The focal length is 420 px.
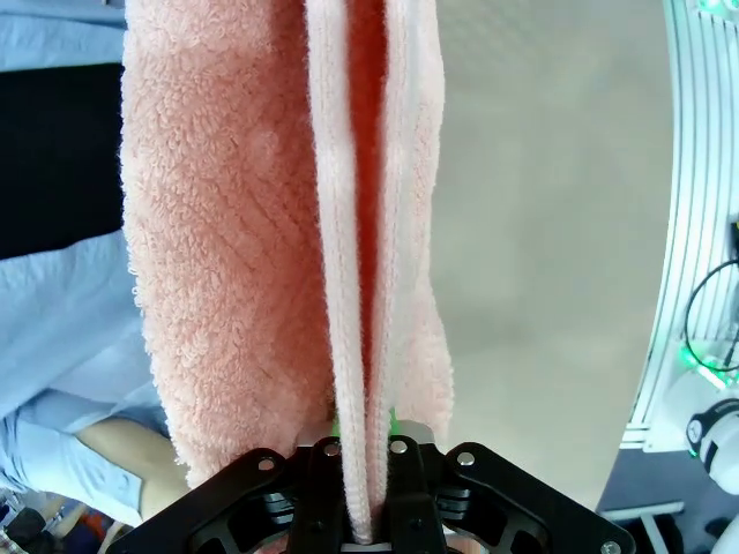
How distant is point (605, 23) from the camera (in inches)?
14.77

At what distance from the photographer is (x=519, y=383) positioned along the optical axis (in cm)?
51.8

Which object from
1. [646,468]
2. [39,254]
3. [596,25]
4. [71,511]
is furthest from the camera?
[71,511]

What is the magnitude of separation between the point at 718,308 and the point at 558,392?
0.39m

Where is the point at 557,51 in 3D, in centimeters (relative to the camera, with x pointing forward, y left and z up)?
(40.0, -22.1, 27.1)

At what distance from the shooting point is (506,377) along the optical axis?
20.41 inches

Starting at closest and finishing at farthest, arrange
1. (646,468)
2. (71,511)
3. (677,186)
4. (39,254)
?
(39,254) → (677,186) → (646,468) → (71,511)

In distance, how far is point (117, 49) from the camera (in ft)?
1.10

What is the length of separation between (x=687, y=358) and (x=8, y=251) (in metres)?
0.97

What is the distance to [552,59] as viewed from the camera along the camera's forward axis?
1.325ft

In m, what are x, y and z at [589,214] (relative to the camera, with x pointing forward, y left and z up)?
(0.445, -0.264, 0.083)

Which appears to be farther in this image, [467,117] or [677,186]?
[677,186]

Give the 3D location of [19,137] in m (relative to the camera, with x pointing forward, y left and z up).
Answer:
(0.264, 0.313, 0.131)

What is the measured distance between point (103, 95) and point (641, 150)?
23.97 inches

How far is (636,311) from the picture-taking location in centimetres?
46.2

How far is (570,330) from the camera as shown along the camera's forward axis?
1.595 feet

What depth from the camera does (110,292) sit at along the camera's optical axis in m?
0.39

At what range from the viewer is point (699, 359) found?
1.881 ft

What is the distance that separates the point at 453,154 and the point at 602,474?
1.727ft

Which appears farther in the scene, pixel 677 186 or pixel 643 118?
pixel 677 186

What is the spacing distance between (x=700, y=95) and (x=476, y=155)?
1.494 feet

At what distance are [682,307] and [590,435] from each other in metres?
0.29

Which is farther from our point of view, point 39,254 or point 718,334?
point 718,334
